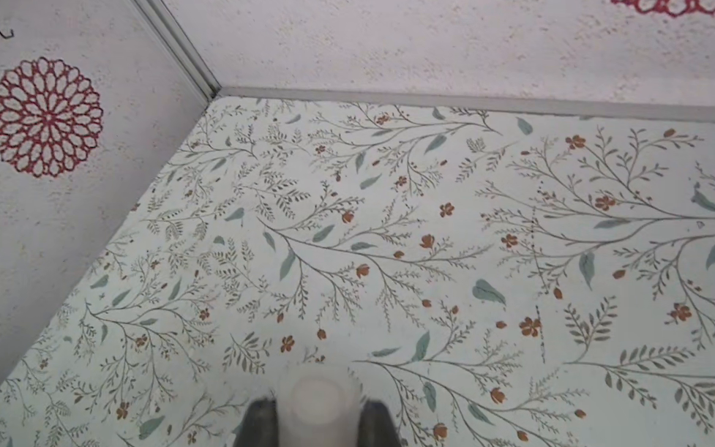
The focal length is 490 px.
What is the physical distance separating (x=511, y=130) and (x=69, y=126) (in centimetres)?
65.5

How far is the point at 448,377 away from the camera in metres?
0.448

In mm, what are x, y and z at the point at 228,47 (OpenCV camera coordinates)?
(-223, -286, 799)

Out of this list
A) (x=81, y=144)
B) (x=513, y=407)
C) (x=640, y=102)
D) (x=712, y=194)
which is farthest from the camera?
(x=81, y=144)

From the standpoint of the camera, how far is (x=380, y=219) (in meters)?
0.566

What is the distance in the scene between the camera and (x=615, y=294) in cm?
43.2

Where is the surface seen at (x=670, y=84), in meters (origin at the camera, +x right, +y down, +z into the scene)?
(0.318, -0.136, 0.514)

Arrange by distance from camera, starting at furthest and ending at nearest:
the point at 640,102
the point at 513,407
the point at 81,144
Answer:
1. the point at 81,144
2. the point at 640,102
3. the point at 513,407

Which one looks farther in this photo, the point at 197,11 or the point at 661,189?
the point at 197,11

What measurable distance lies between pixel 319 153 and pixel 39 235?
45.8 cm

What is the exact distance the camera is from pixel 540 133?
54.5 cm

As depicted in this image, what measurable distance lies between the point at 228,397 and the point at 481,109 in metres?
0.416

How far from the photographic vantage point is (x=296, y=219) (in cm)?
61.6

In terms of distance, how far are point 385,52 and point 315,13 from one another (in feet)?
0.362

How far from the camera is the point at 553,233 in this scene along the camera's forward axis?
478 millimetres

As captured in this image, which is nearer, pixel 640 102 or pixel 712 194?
pixel 712 194

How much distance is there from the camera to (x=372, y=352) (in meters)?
0.484

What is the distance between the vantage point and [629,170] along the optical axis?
1.584 feet

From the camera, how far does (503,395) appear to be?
0.423m

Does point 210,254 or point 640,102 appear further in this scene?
point 210,254

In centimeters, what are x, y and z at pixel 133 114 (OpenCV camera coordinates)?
(-39.5, -18.0, 81.7)

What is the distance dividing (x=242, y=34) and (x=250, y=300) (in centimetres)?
41.7

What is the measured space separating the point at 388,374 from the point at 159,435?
0.251m
